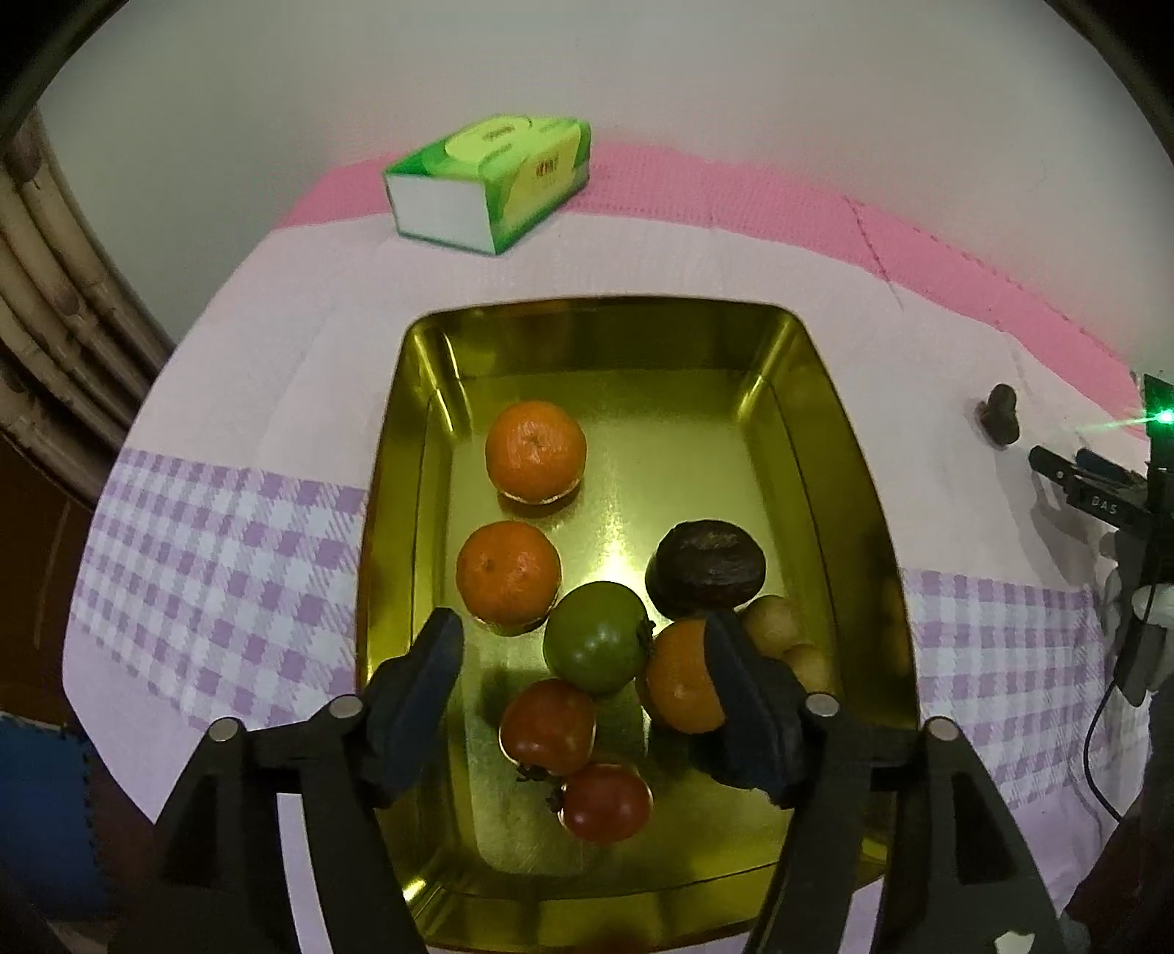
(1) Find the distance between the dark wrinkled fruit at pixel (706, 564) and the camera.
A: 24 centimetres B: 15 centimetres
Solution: B: 15 centimetres
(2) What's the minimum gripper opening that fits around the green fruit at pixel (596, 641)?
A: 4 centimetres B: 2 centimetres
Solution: A: 4 centimetres
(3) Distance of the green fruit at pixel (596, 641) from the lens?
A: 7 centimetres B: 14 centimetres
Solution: B: 14 centimetres
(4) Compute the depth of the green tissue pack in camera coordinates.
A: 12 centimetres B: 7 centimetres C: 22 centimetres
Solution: C: 22 centimetres
